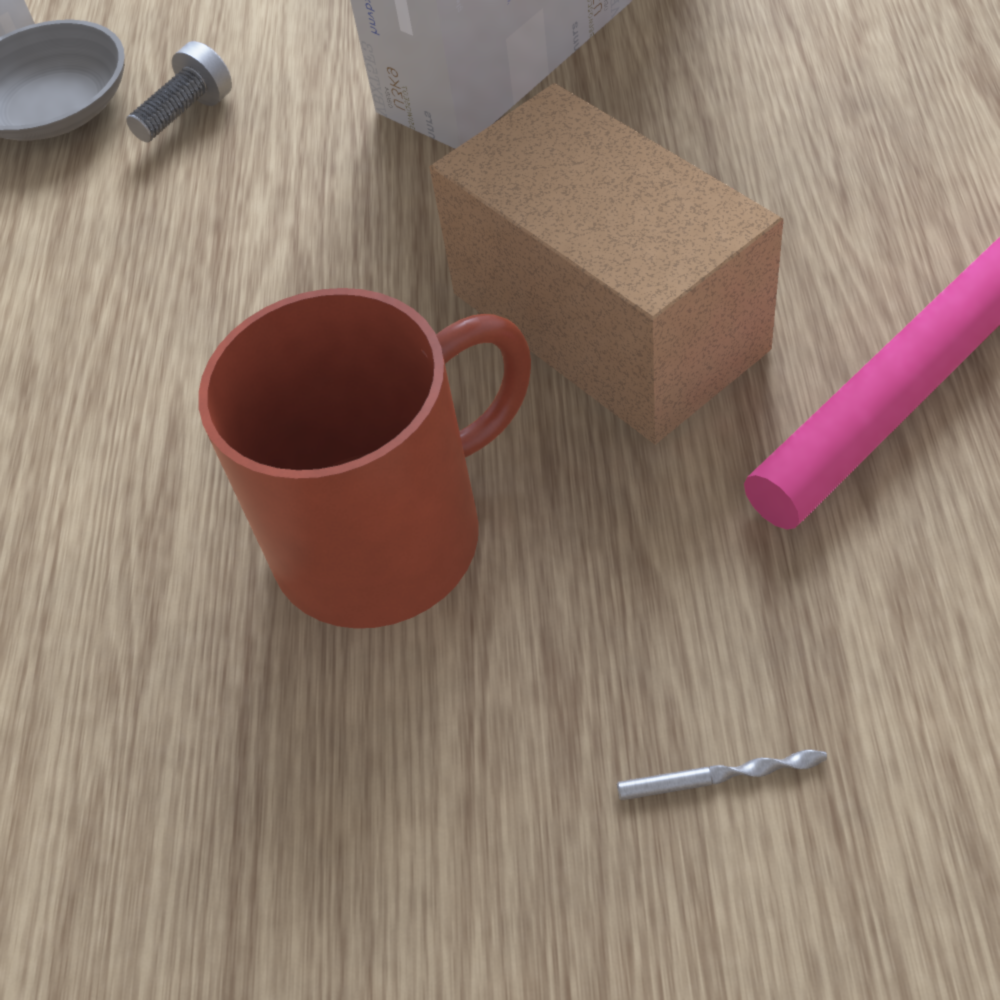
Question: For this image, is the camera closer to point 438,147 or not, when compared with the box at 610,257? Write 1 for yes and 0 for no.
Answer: 0

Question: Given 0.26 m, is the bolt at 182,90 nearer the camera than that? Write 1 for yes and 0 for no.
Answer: 0

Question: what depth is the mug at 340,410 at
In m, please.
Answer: 0.486 m

